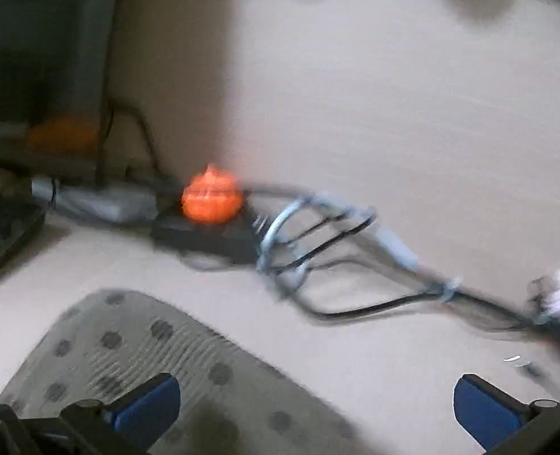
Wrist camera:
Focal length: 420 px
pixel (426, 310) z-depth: 35.3cm.
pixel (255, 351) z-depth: 29.8cm.
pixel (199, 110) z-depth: 41.8cm.
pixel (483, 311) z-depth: 33.2cm.
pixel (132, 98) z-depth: 44.7cm.
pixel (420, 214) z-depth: 35.8cm.
